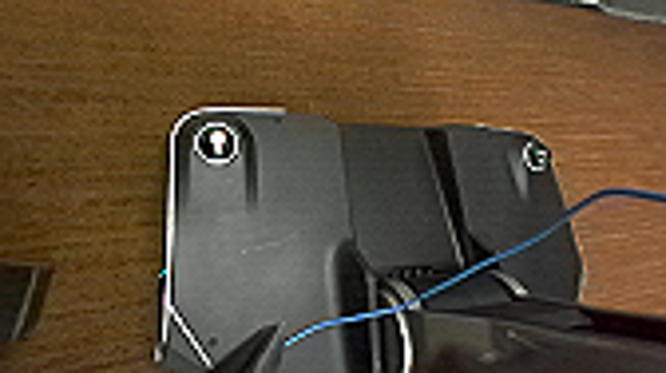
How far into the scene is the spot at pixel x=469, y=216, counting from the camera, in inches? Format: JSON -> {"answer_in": 21.9}
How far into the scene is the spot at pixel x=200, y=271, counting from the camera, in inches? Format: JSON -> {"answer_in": 16.4}
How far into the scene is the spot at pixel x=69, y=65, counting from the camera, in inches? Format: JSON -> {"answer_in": 26.9}
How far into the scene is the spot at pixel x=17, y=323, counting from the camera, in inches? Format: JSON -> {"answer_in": 19.8}
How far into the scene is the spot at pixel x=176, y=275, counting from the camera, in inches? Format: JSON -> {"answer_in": 16.1}
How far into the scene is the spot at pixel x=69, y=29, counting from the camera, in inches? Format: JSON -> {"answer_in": 27.4}
